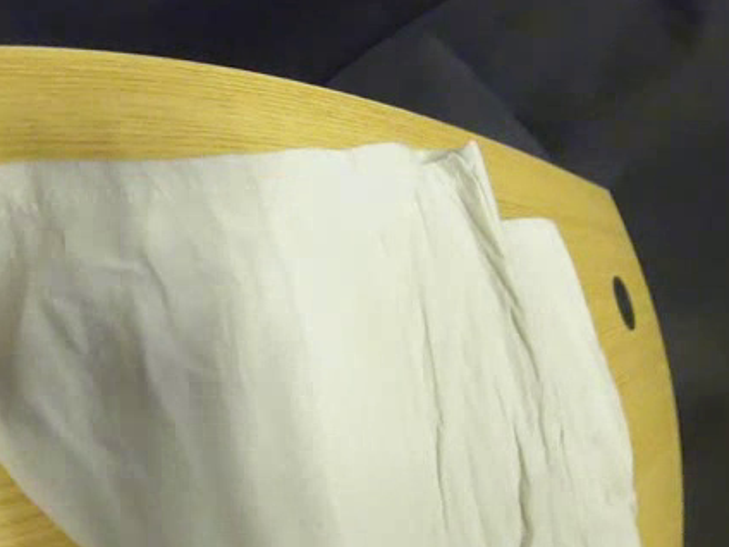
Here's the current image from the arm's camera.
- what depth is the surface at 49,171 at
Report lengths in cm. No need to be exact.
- ~15 centimetres
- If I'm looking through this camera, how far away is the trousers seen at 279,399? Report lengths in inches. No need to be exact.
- ~7 inches
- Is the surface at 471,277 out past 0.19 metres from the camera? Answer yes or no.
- Yes
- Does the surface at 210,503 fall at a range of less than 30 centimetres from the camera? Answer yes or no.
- Yes
